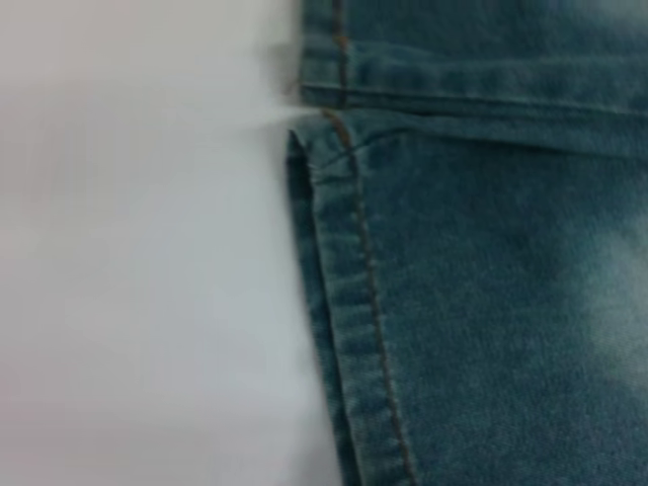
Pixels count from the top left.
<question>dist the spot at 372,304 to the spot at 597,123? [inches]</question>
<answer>Just about 3.8 inches.</answer>
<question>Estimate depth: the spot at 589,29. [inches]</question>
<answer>Depth: 9.0 inches.</answer>
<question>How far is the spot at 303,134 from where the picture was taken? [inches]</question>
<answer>The depth is 8.3 inches.</answer>
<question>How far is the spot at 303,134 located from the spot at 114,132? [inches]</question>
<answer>Just about 2.8 inches.</answer>
